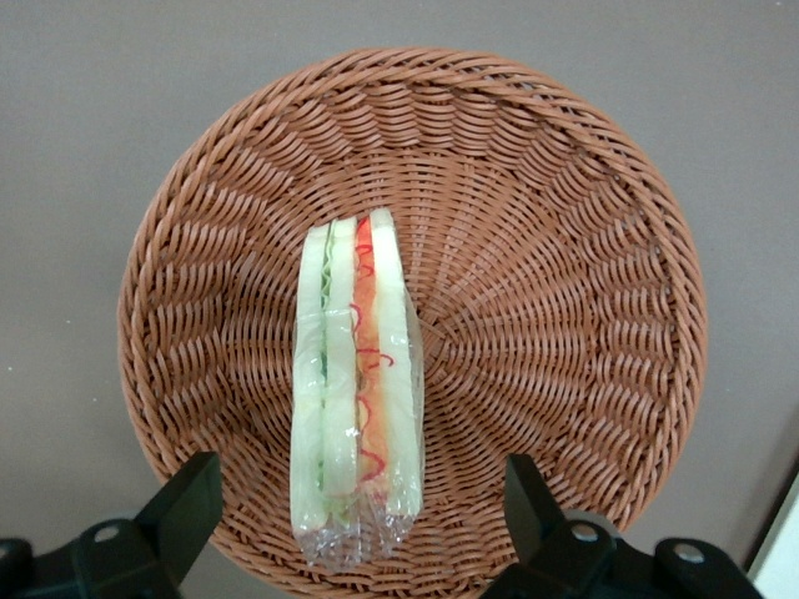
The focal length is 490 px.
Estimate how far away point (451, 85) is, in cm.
22.2
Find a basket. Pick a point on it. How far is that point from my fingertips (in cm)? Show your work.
Where the fingertips would meet: pixel (366, 461), depth ≈ 16.3 cm
Basket: pixel (561, 325), depth ≈ 28.0 cm
Forward = object depth − fingertip depth = 28.0 − 16.3 = 11.7 cm
Right of the fingertips ≈ 10.4 cm
Down from the fingertips ≈ -4.1 cm
Distance = √(forward² + right² + down²) = √(11.7² + 10.4² + (-4.1)²) = 16.2 cm
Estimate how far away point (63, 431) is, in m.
0.304
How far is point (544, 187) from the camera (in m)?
0.266
